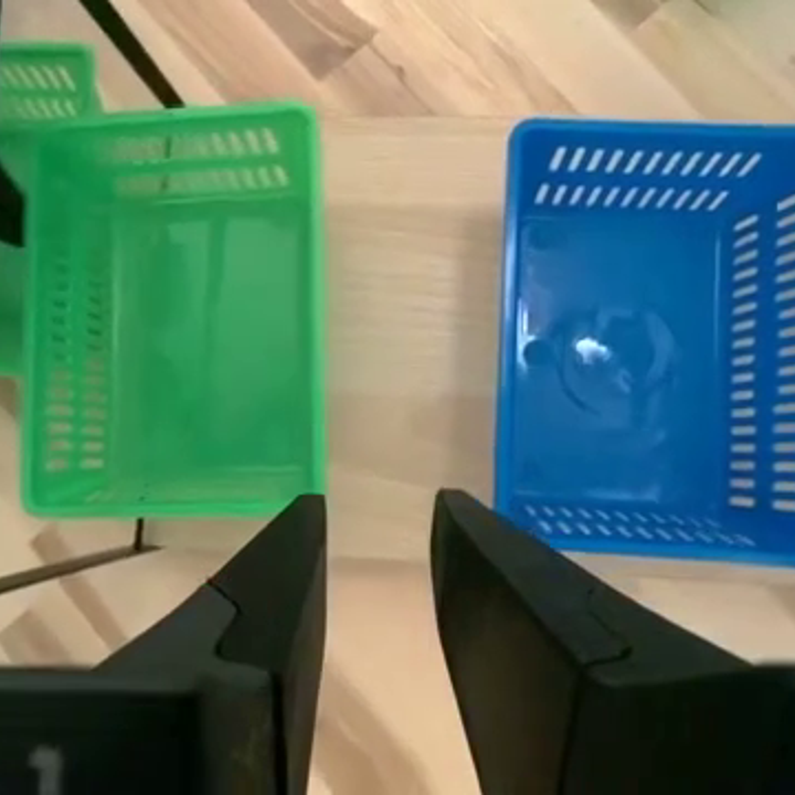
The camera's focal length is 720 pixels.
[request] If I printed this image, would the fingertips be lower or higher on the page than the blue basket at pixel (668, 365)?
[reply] lower
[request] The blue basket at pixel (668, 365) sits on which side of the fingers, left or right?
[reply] right
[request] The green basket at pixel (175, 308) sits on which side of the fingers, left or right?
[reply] left
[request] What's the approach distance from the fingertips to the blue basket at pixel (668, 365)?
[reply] 19.2 cm
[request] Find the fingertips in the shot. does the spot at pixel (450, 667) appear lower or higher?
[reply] lower
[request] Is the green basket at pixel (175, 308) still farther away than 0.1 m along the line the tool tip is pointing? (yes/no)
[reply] yes
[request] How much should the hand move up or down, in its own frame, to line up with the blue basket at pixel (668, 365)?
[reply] 3.6 cm down
